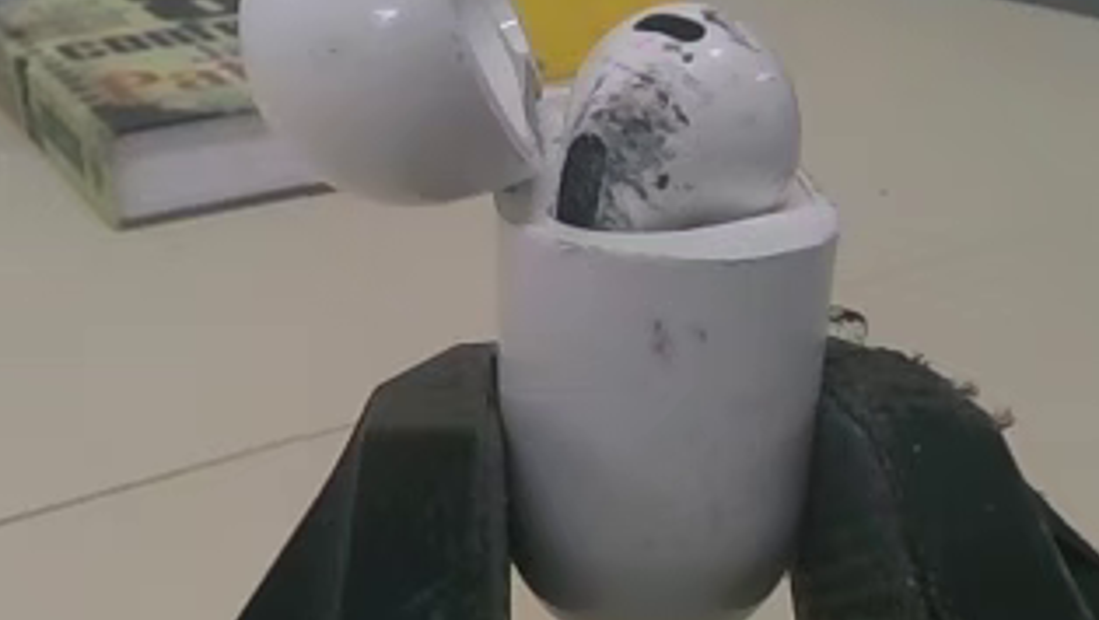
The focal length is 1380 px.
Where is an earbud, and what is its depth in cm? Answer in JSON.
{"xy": [684, 131], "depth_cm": 7.6}
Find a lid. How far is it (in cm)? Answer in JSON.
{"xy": [386, 61], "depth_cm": 7.2}
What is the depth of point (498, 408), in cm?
8.3
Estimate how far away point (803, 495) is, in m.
0.083
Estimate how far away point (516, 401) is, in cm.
8.1
